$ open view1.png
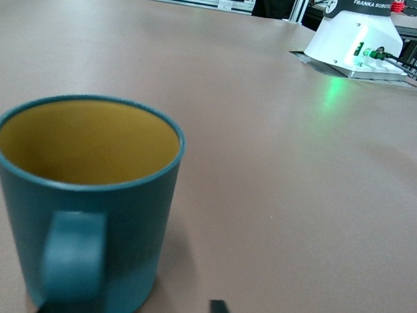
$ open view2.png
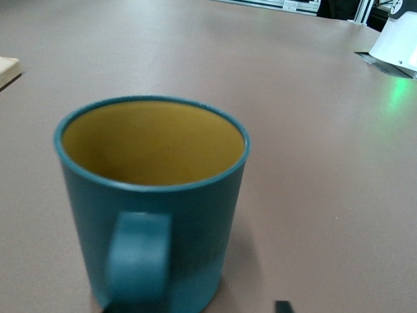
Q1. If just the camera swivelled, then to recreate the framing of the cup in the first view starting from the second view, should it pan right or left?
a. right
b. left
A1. a

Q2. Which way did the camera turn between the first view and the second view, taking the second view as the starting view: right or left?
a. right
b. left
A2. a

